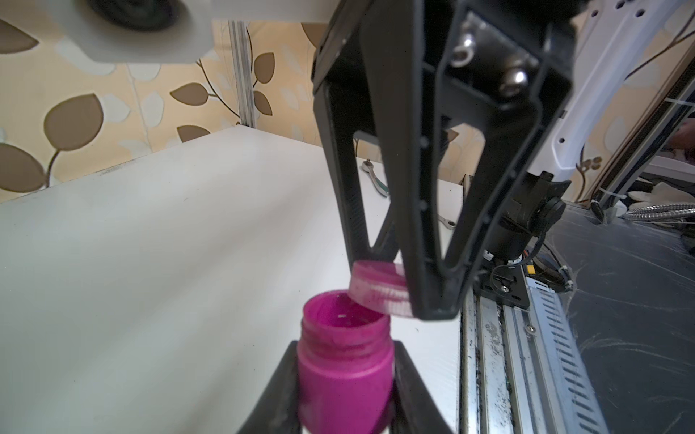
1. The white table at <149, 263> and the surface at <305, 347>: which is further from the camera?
The white table at <149, 263>, by depth.
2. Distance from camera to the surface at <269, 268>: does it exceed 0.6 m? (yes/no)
no
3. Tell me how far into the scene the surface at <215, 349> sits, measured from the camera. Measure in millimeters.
It's 247 mm away.
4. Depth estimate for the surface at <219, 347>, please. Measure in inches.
9.8 in from the camera.
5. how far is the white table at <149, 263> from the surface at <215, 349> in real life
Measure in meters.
Best guess: 0.165 m.
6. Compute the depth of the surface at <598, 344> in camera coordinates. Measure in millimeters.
Estimated at 295 mm.
